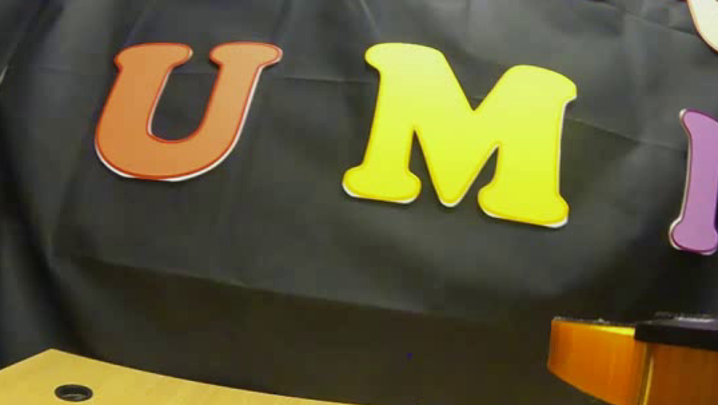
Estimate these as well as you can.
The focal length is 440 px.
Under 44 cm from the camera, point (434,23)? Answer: nope
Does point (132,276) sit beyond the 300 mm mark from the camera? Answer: yep
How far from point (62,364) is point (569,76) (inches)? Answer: around 38 in
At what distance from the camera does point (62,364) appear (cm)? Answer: around 46 cm
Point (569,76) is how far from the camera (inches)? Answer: around 26 in
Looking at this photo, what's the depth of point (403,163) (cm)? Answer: around 60 cm
